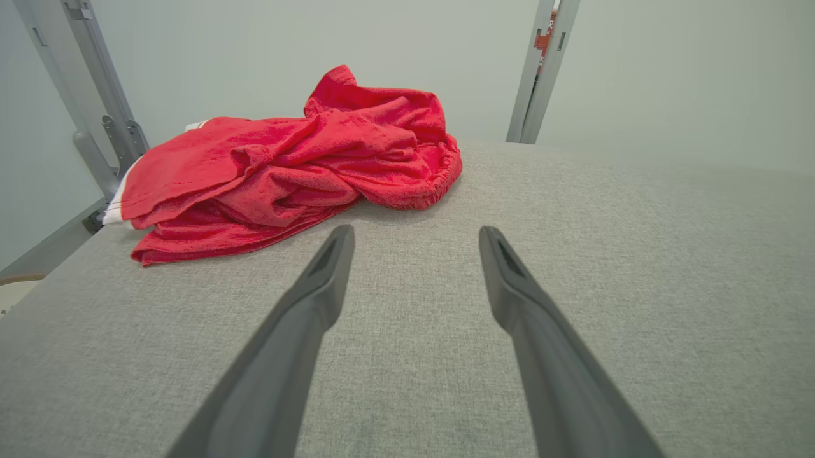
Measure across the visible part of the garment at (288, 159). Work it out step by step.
Real size ≈ 31.6 cm
Edge pixels: (110, 203), (444, 122)
Apparent size = √((444 − 110)² + (203 − 122)²) = 344 px
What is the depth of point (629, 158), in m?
0.44
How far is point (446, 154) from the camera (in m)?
0.32
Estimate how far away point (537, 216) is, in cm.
29.2
